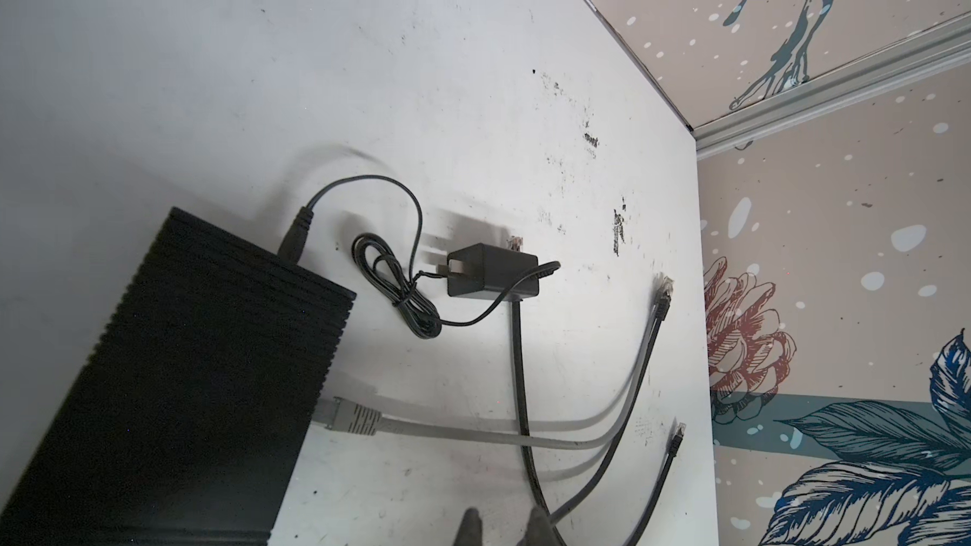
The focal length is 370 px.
If this image were split down the middle into two tiles, which tile would hold the switch, right or left?
left

Pushing the switch from its left side in the image, would it travel toward the edge or the middle of the photo?
the middle

